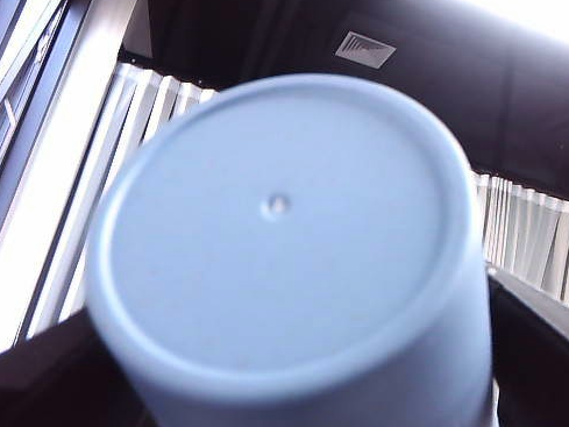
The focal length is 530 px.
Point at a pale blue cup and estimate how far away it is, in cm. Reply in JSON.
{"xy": [279, 240], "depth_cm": 8.0}
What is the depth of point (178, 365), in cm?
7.1
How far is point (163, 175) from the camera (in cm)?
9.1
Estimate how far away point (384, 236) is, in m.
0.079
